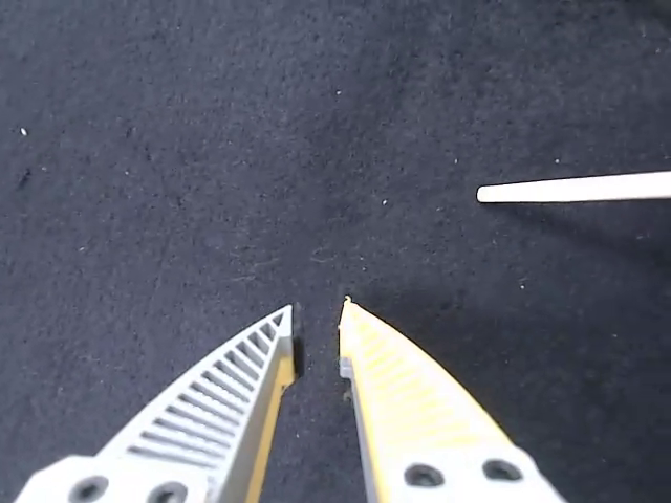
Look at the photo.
Which one's further back, the spot at pixel (268, 383) or the spot at pixel (524, 239)?

spot at pixel (524, 239)

Where along the depth axis is the spot at pixel (106, 416), counting from the camera? Give it in inches. Roughly is fine. Number only.

6

Range to the spot at pixel (659, 52)? Give it in inches. Roughly is fine. Number only.

5

Work out how far the spot at pixel (331, 480) is from the camera's viewpoint. Give it in inches. Roughly is fine. Number only.

5

